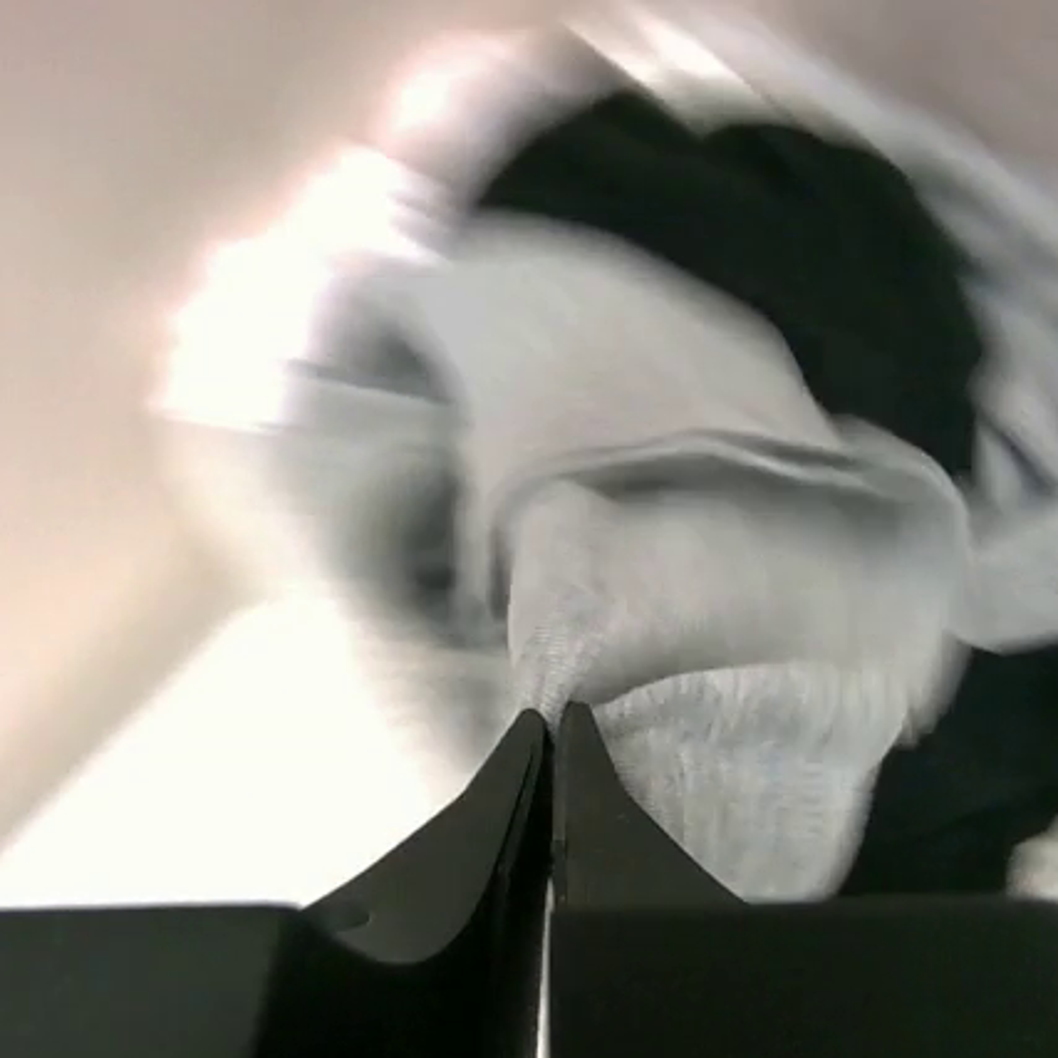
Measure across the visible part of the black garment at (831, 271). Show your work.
Physical span ~ 16.1 cm
Edge pixels: (570, 117), (980, 359)
Apparent span = sqrt((980 - 570)**2 + (359 - 117)**2) = 476 px
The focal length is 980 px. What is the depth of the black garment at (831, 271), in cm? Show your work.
Distance = focal length * physical span / apparent span = 980 * 16.1 / 476 = 33.1 cm
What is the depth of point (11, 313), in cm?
32.9
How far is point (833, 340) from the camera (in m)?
0.298
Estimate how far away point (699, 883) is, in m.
0.083
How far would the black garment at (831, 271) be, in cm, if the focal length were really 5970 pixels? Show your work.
Distance = focal length * physical span / apparent span = 5970 * 16.1 / 476 = 201.9 cm
